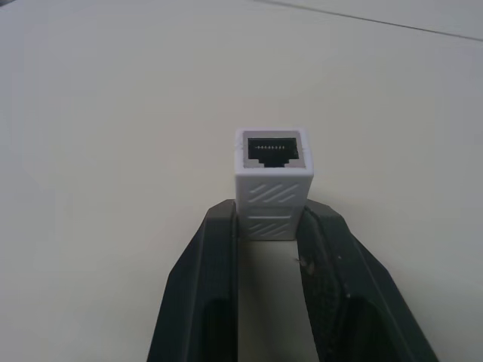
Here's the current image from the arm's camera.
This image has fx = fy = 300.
Not the length, the width: how wide is the coupler at column 272, row 182, in millimeters? No need to be exact. Leave out the unit.
19
what is distance of the coupler at column 272, row 182 to the camera
(Unit: millimeters) No need to be exact. Leave out the unit.
77
